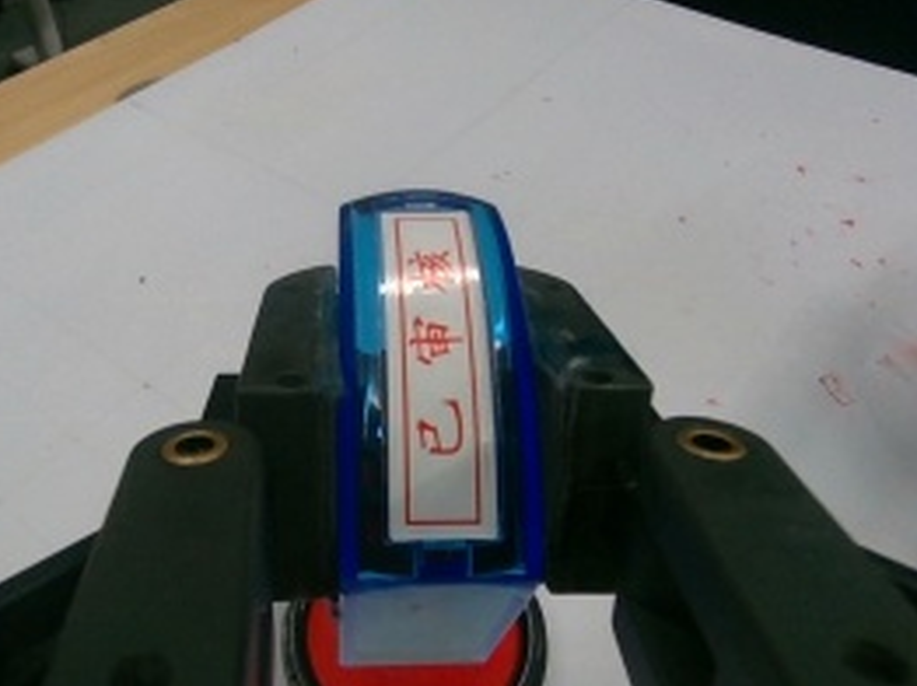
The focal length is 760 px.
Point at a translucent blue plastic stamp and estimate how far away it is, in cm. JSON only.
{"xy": [439, 421], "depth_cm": 8.8}
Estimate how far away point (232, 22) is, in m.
0.46
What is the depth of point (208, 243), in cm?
31.4
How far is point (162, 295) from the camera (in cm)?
29.4
